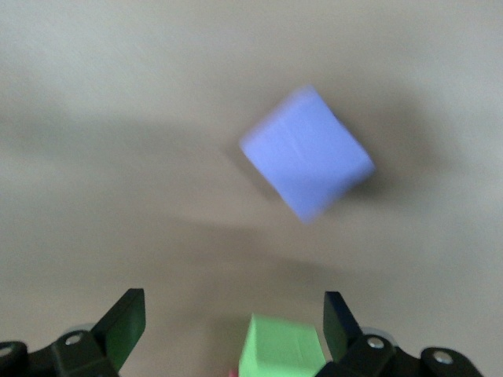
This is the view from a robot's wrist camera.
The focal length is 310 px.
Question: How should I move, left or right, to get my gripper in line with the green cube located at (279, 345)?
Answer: right

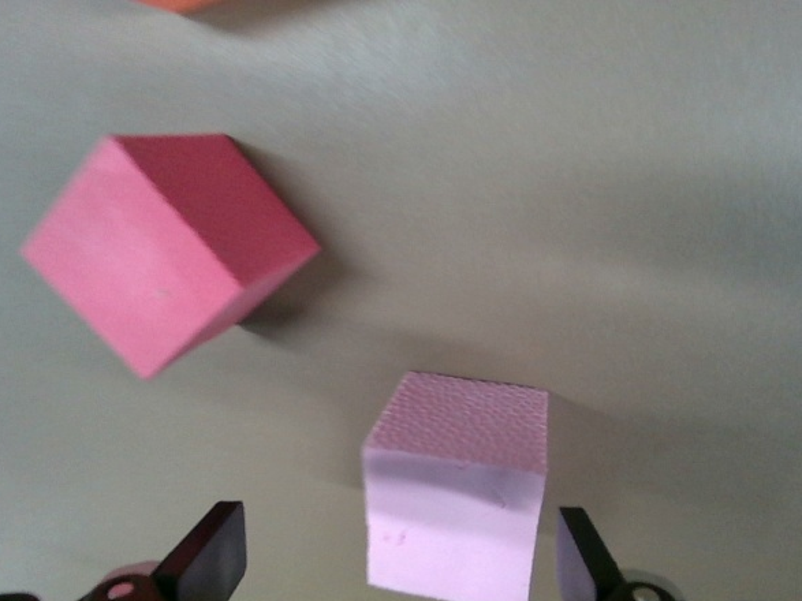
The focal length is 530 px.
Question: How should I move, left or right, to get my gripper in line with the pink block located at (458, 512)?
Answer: right

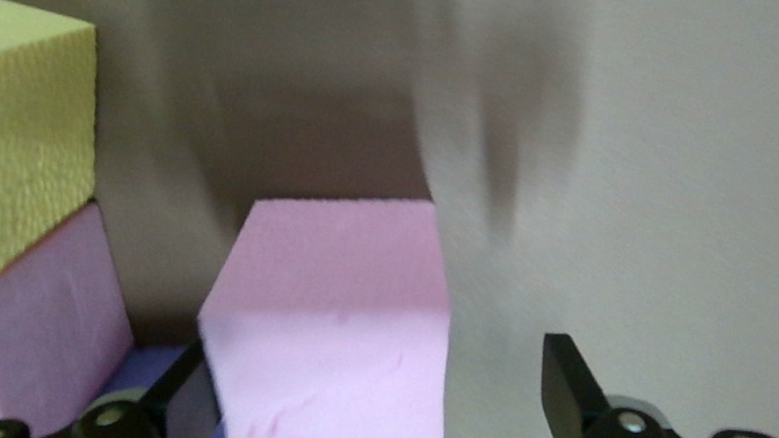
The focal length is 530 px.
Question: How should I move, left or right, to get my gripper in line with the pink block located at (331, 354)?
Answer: left

